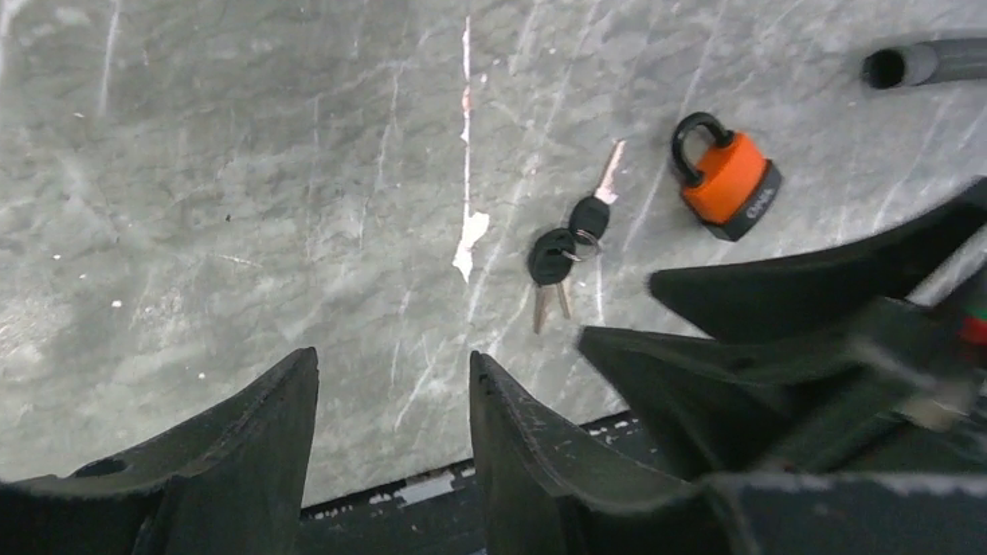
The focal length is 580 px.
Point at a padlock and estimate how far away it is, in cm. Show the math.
Position in the image: (732, 183)
Edge pixels: (687, 204), (750, 140)
Size in pixels = √((750 − 687)² + (204 − 140)²) = 90 px
Physical size ≈ 4.4 cm
Distance = focal length × physical size ÷ size in pixels = 580 × 4.4 ÷ 90 = 28.4 cm
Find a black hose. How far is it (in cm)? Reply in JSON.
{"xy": [933, 62], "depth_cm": 33.6}
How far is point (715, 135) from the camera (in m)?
0.302
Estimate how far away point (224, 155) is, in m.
0.217
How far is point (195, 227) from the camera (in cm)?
22.1
